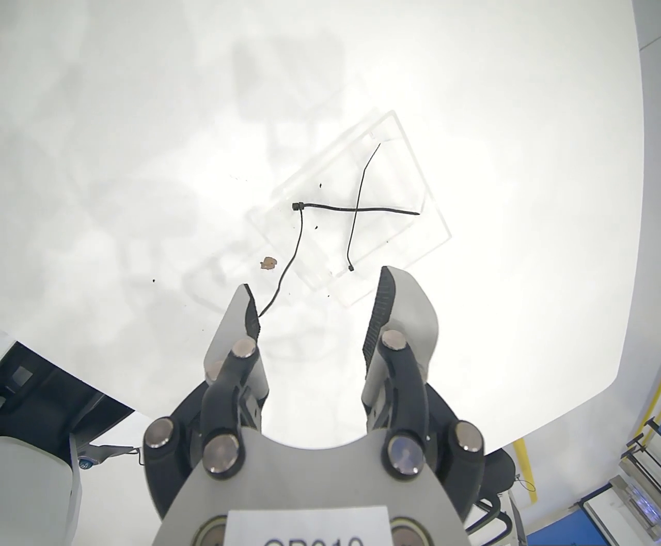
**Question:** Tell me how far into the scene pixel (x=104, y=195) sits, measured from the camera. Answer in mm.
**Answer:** 170 mm.

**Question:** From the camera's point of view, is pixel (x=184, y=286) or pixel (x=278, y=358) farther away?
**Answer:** Pixel (x=278, y=358).

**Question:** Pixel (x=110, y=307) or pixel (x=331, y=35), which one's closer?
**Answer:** Pixel (x=331, y=35).

